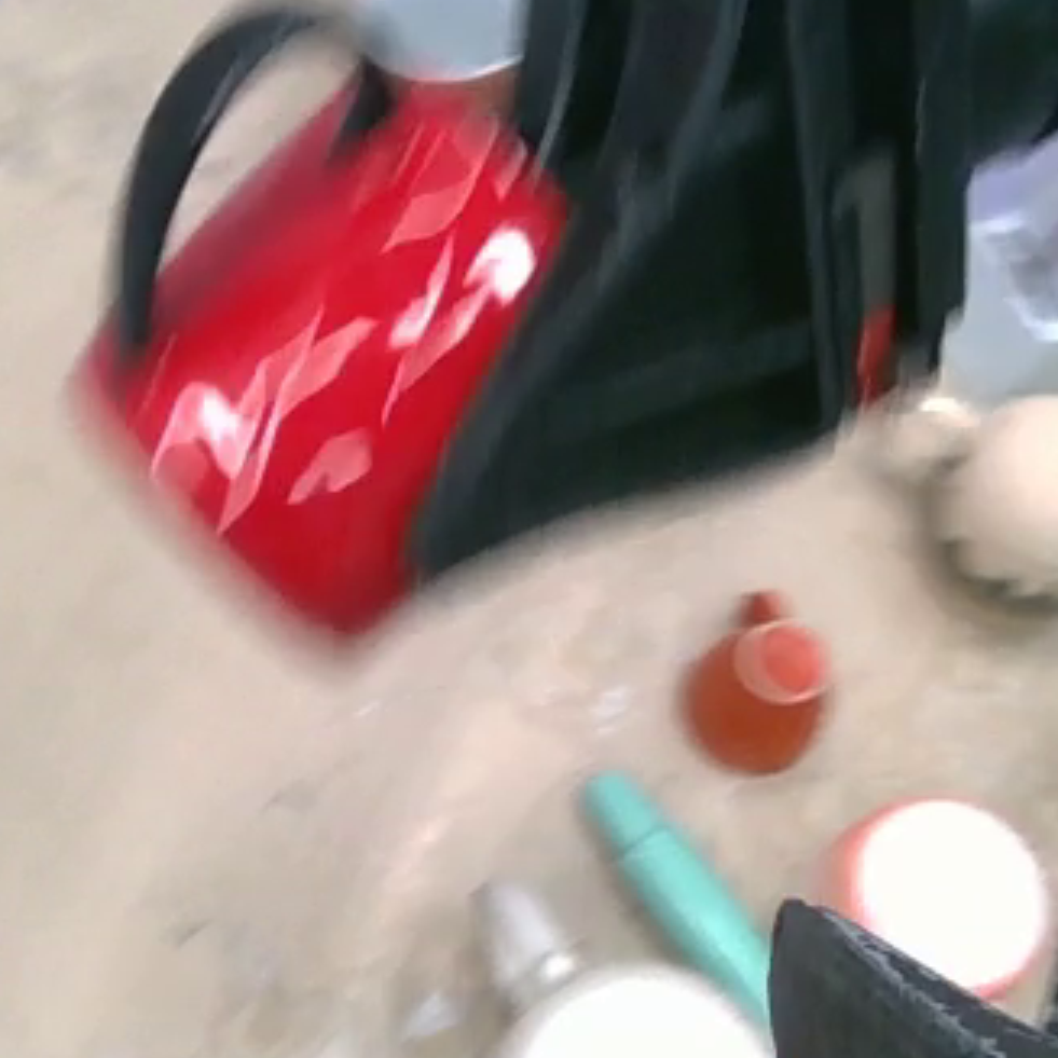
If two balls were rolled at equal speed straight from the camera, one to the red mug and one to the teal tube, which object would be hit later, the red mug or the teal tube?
the teal tube

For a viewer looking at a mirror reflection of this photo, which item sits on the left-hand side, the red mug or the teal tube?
the teal tube

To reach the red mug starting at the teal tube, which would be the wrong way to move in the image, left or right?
right

